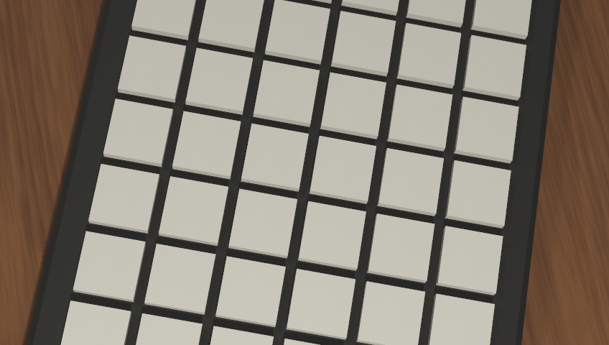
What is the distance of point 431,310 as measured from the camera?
0.340 metres

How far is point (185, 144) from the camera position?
1.131ft

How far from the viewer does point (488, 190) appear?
0.348 m

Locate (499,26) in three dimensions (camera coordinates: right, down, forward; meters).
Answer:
(0.056, -0.042, 0.362)

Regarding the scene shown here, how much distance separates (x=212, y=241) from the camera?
33.8 cm

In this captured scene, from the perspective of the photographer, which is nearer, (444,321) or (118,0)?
(444,321)

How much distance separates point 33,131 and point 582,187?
159 millimetres

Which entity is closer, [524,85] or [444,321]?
[444,321]

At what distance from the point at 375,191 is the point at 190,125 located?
0.178 feet

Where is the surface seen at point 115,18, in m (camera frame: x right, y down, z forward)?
(-0.053, -0.044, 0.357)

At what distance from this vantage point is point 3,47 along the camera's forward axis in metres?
0.366

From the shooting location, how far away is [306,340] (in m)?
0.335

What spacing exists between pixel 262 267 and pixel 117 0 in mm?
88

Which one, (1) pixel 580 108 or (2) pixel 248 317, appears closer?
(2) pixel 248 317

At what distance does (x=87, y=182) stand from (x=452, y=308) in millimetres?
104

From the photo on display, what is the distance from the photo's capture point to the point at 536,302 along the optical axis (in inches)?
14.07

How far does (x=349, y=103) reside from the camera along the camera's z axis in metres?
0.352

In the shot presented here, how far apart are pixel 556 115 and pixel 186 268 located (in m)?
0.121

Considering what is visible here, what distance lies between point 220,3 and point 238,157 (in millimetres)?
45

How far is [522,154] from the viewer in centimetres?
35.5

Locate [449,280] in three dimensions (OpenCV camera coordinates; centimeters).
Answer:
(3.9, 2.9, 34.0)
